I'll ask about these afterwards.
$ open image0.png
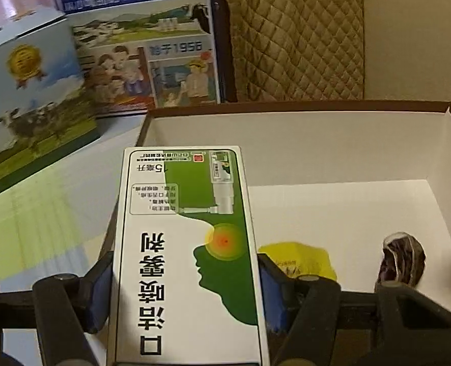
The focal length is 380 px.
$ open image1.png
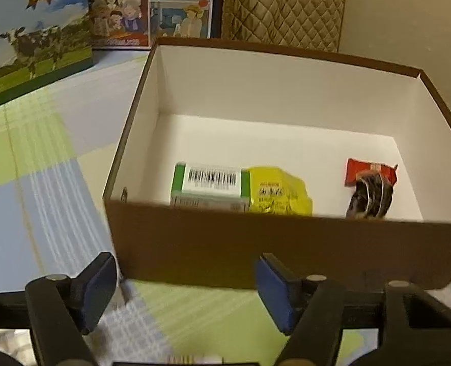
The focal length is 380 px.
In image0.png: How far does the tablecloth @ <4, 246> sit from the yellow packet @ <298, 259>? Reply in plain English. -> Between the yellow packet @ <298, 259> and the tablecloth @ <4, 246>, the distance is 34.6 cm.
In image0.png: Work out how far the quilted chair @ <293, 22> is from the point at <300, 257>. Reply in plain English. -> In the real scene, the quilted chair @ <293, 22> and the point at <300, 257> are separated by 52.4 cm, point to point.
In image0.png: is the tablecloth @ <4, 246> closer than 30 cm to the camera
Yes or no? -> No
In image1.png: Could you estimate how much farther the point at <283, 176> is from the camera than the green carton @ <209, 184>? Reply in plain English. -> Along the optical axis, the point at <283, 176> is offset behind the green carton @ <209, 184> by 14.0 cm.
